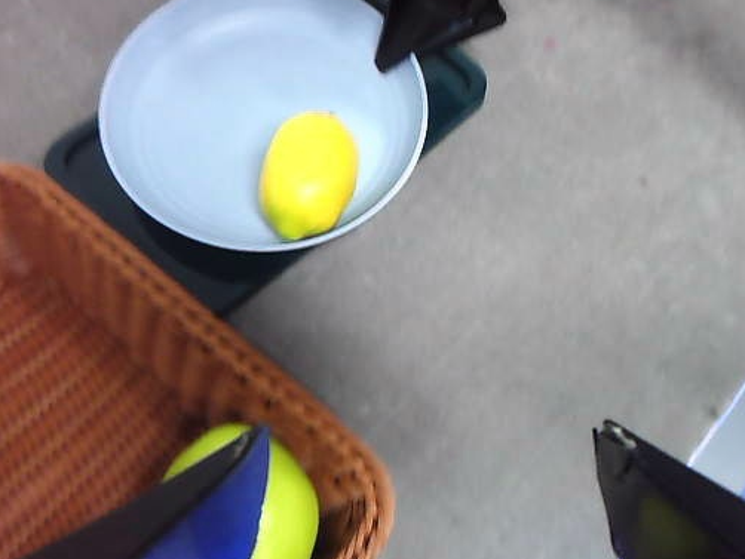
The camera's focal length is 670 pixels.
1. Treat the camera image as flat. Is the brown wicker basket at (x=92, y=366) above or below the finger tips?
above
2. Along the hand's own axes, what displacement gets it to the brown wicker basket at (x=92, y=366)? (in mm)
left: 191 mm; down: 90 mm; forward: 235 mm
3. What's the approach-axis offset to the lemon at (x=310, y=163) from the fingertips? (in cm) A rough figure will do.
approximately 29 cm
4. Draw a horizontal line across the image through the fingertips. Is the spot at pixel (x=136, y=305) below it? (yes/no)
no
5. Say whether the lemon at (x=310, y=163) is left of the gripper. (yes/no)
yes
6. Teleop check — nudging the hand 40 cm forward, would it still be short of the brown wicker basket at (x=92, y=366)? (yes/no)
no
